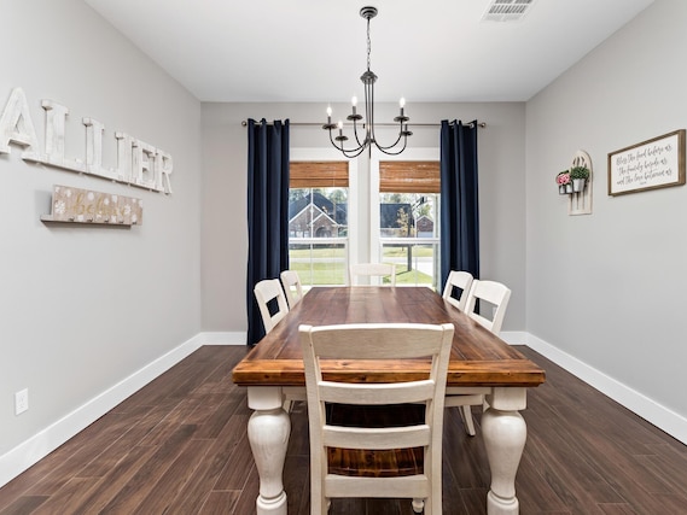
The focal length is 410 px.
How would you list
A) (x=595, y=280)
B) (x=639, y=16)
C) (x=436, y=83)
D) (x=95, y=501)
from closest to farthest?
(x=95, y=501), (x=639, y=16), (x=595, y=280), (x=436, y=83)

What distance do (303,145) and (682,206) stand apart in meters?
3.39

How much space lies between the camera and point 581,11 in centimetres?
267

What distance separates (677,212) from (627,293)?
701mm

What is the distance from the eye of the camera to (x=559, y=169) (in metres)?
3.80

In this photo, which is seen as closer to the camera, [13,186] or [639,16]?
[13,186]

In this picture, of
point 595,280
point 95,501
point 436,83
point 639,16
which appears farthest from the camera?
point 436,83

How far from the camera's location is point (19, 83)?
2.15m

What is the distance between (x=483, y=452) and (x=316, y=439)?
1.36m

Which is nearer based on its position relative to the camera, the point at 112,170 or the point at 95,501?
the point at 95,501

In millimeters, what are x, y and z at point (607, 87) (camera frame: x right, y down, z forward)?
(2011, -1294, 3063)

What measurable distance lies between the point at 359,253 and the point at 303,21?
241 cm

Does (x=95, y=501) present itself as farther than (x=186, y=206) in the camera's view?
No

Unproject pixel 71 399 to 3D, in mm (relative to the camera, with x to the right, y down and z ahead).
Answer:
(-1637, 860, 2527)

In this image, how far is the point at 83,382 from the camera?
8.64 feet

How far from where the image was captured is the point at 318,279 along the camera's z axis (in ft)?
15.5

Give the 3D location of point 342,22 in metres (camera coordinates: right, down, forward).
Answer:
(-0.01, -1.62, 2.83)

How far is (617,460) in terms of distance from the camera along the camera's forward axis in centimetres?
213

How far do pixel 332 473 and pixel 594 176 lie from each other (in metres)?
3.13

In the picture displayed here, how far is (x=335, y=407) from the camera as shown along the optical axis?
2023 mm

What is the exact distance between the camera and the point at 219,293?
4561 mm

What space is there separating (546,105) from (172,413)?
4.27 meters

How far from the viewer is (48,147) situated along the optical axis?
91.0 inches
